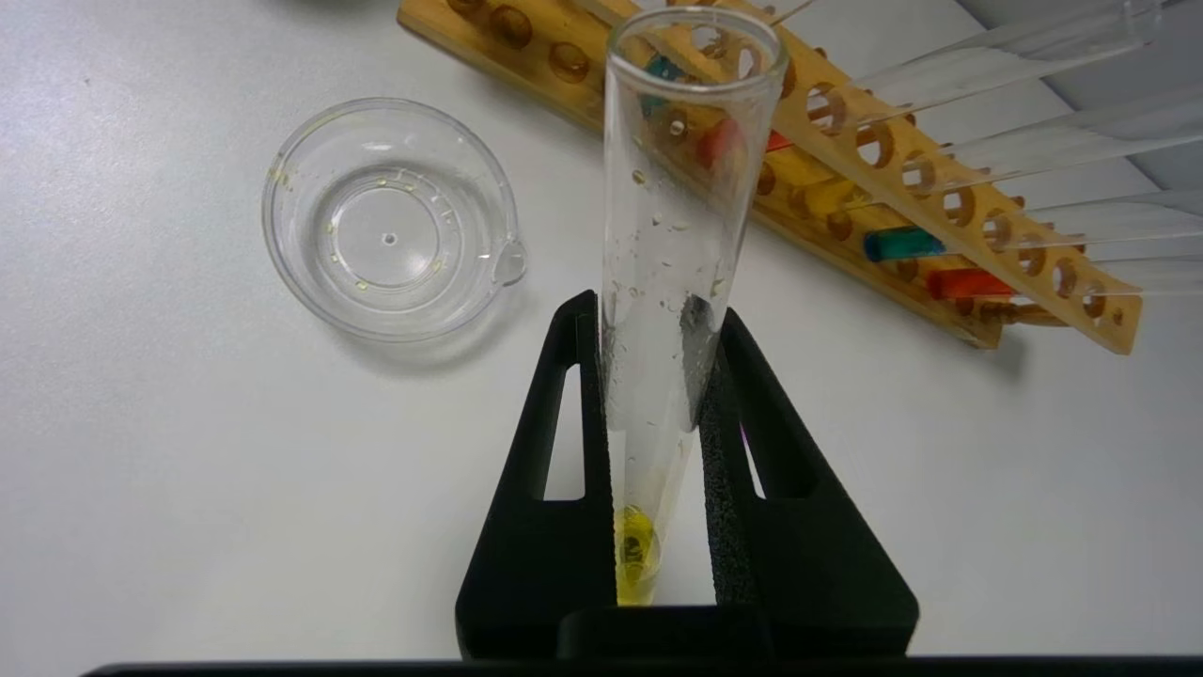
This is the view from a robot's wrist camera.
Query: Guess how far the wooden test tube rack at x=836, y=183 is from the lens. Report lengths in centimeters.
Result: The depth is 32.7 centimeters.
